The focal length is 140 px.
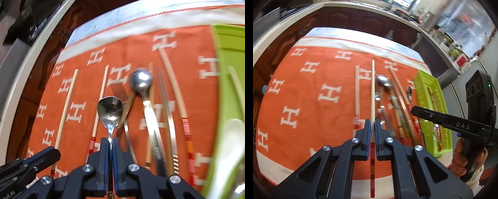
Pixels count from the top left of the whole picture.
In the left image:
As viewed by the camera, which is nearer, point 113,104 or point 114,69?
point 113,104

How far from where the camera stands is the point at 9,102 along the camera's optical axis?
0.357 m

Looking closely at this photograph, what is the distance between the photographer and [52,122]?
1.030ft

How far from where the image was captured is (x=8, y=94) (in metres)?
0.393

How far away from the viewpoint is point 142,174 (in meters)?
0.071

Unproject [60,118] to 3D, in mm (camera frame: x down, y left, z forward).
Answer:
(46, 153, 303)

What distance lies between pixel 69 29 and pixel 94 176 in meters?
0.793

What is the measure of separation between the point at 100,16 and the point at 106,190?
1.813 ft

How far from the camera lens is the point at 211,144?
13.6 centimetres

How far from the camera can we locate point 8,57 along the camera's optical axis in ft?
1.270

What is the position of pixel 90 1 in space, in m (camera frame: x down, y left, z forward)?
(-0.726, 0.209, 0.770)

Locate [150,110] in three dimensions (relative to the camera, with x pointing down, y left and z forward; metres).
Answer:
(0.015, -0.041, 0.194)

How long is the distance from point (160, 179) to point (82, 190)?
4.7 centimetres

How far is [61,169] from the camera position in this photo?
23.4 centimetres

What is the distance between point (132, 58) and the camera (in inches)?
10.28

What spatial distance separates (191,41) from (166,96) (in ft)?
0.396

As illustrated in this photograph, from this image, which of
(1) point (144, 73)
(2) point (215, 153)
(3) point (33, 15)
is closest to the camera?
(2) point (215, 153)

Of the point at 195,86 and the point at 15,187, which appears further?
the point at 195,86

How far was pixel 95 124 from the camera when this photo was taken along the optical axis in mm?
235

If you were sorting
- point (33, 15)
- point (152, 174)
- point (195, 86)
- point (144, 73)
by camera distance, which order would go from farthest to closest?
point (33, 15) → point (144, 73) → point (195, 86) → point (152, 174)

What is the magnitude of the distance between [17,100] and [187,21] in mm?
577

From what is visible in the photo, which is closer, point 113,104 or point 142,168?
point 142,168

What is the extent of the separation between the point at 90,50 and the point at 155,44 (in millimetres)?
195
